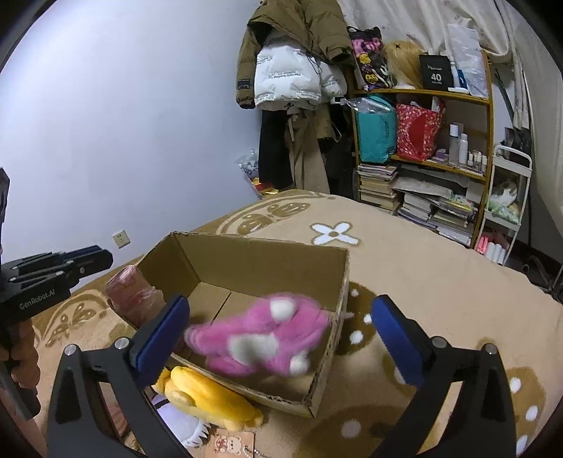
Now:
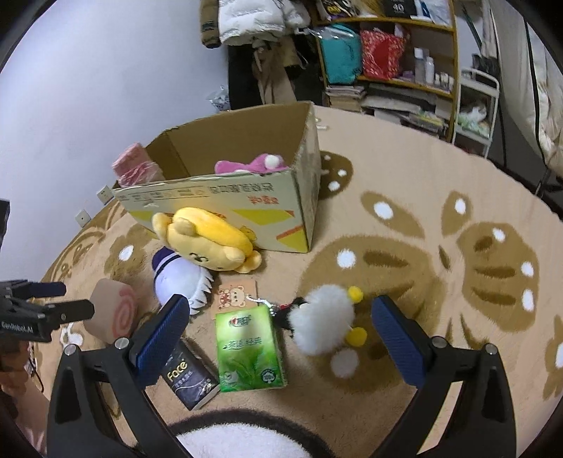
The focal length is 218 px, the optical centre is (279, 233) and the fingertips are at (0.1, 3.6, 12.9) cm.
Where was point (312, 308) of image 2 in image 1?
out of view
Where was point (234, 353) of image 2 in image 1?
out of view
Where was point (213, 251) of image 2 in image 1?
[212, 418]
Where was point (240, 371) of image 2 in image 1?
out of view
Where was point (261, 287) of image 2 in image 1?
[258, 441]
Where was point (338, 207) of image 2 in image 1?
[355, 367]
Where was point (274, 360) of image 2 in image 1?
out of view
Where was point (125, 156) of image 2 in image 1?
[119, 284]
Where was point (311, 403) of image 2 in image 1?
out of view
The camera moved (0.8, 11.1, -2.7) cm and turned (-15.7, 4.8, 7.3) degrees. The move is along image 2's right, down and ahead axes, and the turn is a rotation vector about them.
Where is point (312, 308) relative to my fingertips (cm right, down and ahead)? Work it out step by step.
Match in image 1: out of view, so can't triangulate
Depth ≈ 15.9 cm
Right of the camera ≈ 2.5 cm
Down from the camera ≈ 5.7 cm
From the fingertips = (right, down, depth) - fingertips = (2.5, 5.7, 15.9) - (0.1, 3.6, 12.9) = (2.4, 2.1, 3.0) cm
Between the fingers? no
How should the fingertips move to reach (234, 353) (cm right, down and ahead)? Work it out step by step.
Match in image 1: out of view, so can't triangulate
Depth ≈ 15.8 cm
Right of the camera ≈ -3.7 cm
Down from the camera ≈ 9.9 cm
From the fingertips = (right, down, depth) - fingertips = (-3.7, 9.9, 15.8) - (0.1, 3.6, 12.9) = (-3.8, 6.3, 2.9) cm
Between the fingers? no
